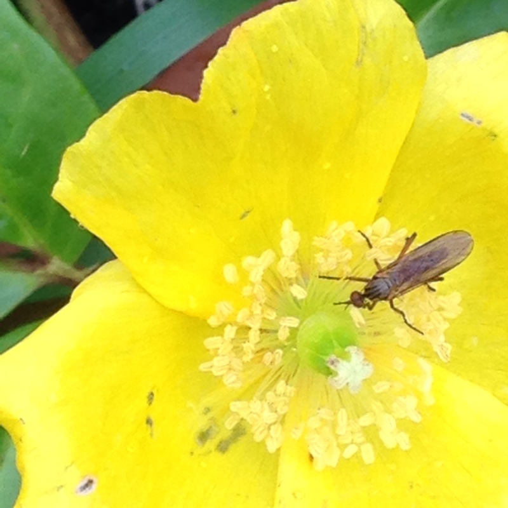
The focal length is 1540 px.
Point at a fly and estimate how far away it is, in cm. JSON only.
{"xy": [411, 270], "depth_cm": 11.2}
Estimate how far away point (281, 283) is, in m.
0.119
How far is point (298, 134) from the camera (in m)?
0.108
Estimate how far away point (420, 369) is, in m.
0.118
